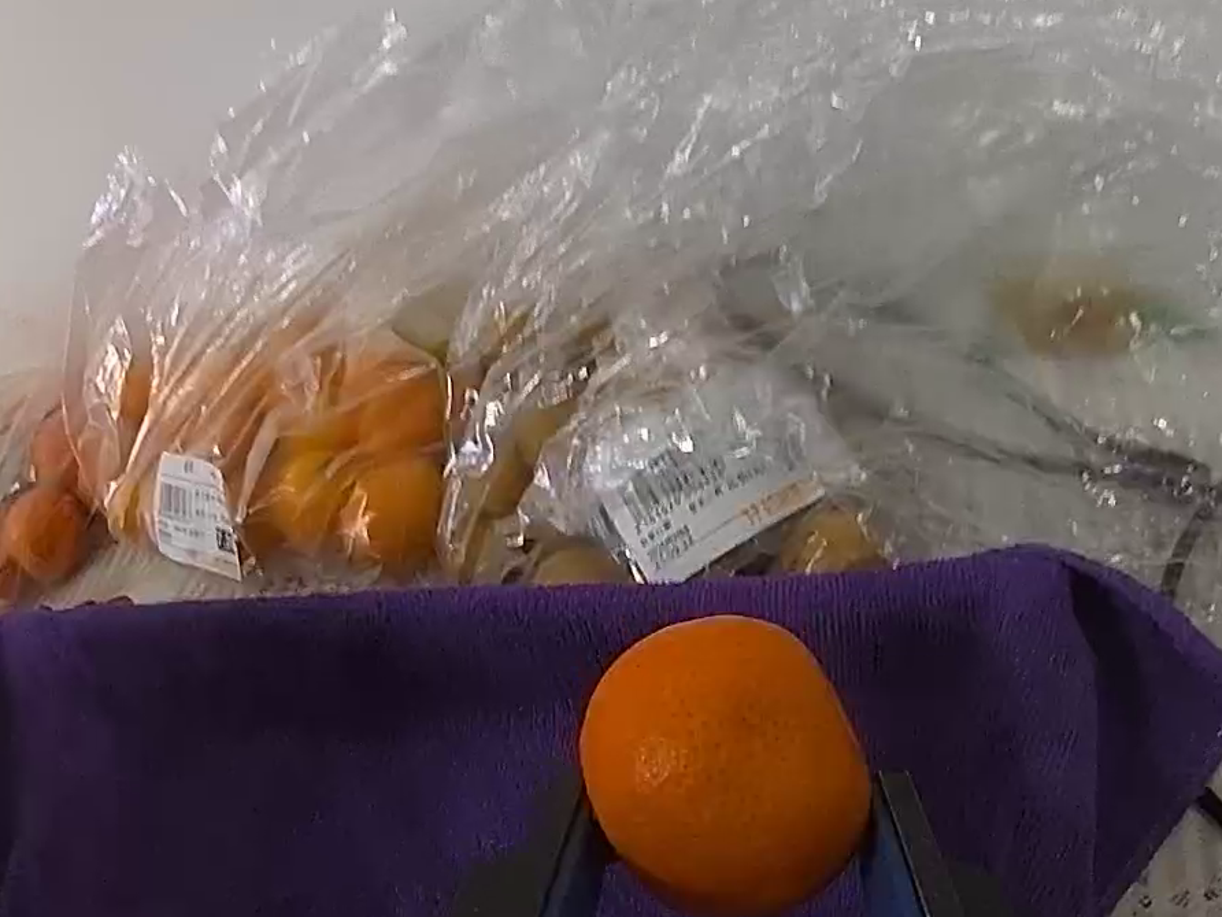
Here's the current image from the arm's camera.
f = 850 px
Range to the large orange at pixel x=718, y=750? 10 centimeters
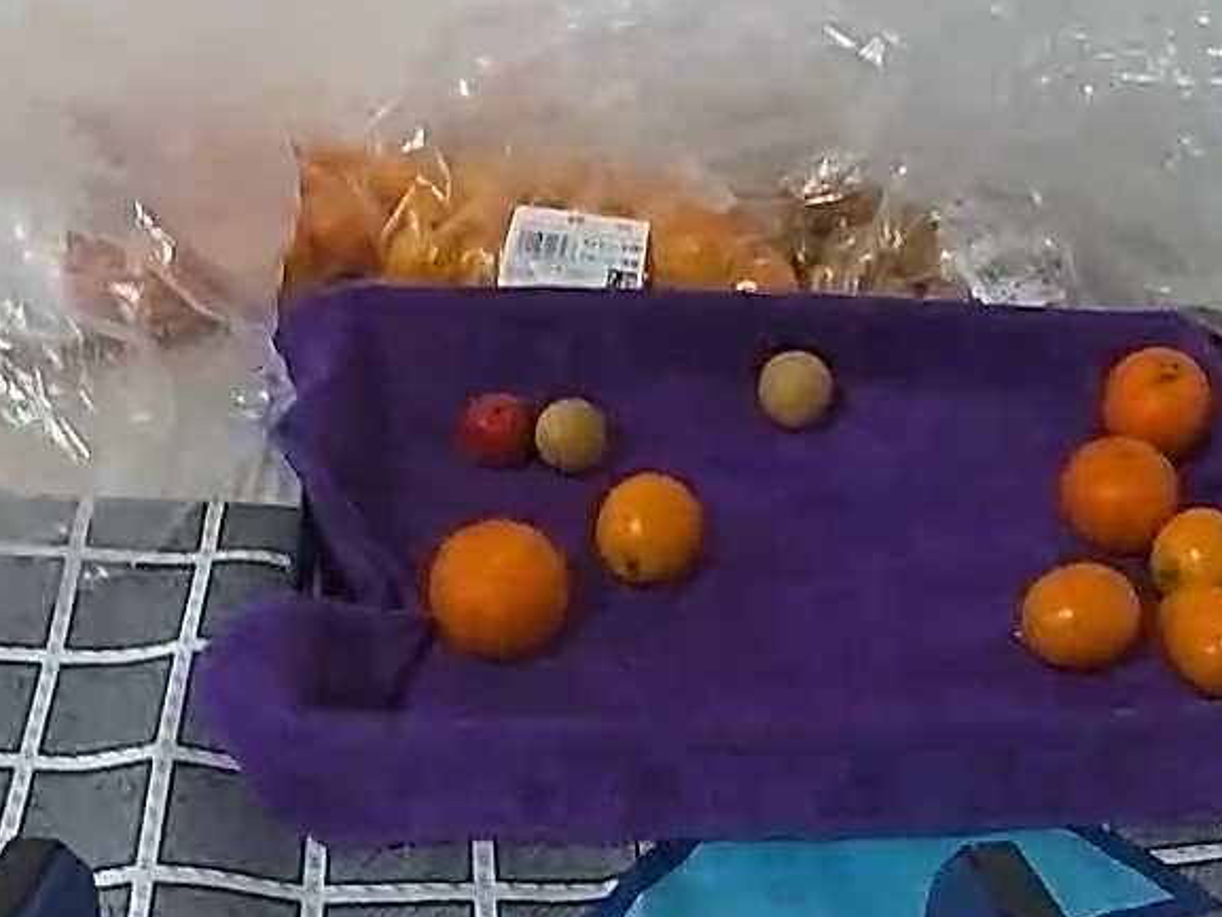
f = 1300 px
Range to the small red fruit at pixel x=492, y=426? 43 centimeters
